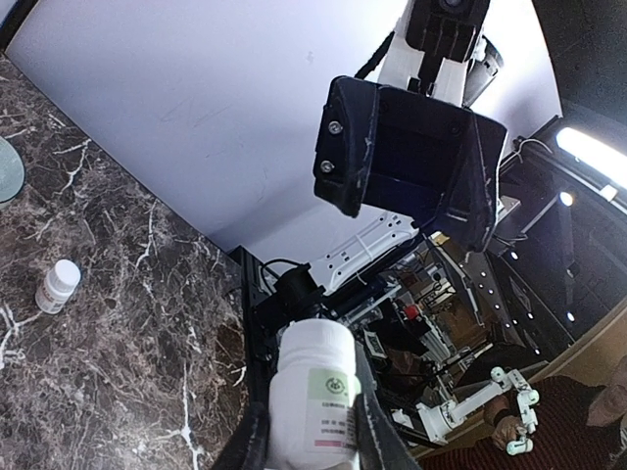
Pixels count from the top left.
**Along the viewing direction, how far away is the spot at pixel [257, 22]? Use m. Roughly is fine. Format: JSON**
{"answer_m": 0.52}

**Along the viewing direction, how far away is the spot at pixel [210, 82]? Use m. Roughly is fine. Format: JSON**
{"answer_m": 0.57}

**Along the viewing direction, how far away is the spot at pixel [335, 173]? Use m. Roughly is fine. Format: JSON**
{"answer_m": 0.17}

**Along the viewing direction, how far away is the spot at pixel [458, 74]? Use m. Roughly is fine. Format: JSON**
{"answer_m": 0.16}

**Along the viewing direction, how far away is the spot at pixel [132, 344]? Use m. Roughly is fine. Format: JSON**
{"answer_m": 0.35}

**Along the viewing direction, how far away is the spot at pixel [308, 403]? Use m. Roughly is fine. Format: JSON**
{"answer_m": 0.08}

